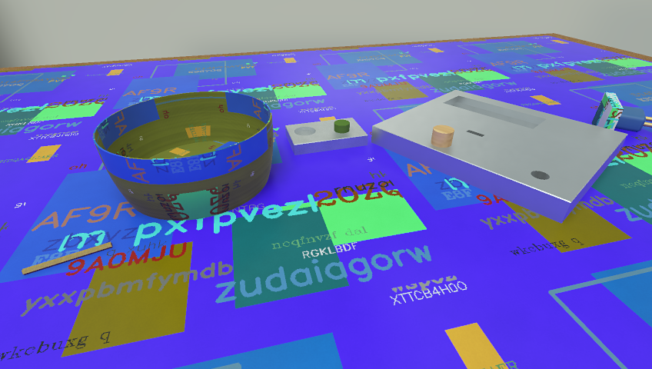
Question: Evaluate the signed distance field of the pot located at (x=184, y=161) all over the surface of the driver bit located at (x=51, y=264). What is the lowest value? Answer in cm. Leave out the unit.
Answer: 3

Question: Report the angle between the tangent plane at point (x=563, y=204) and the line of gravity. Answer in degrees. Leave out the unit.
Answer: 1

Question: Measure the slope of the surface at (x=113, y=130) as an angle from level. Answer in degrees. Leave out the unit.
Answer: 88

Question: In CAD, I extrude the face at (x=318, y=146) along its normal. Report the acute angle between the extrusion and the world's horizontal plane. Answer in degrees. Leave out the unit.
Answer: 0

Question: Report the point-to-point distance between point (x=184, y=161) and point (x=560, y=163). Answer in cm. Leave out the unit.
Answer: 29

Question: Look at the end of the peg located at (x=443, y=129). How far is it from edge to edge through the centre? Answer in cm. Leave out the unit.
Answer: 2

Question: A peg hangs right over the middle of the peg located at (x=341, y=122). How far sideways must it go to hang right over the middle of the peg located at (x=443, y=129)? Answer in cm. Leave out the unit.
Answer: 10

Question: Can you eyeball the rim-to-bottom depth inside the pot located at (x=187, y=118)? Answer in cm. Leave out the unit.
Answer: 5

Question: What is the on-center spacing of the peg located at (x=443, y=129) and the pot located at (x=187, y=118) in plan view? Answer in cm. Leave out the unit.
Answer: 21

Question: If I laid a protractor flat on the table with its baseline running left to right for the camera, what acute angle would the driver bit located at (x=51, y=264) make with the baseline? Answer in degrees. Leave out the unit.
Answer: 30

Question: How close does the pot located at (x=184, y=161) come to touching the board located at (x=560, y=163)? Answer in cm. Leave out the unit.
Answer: 10

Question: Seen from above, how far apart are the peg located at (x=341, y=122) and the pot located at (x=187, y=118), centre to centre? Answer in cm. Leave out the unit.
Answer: 14

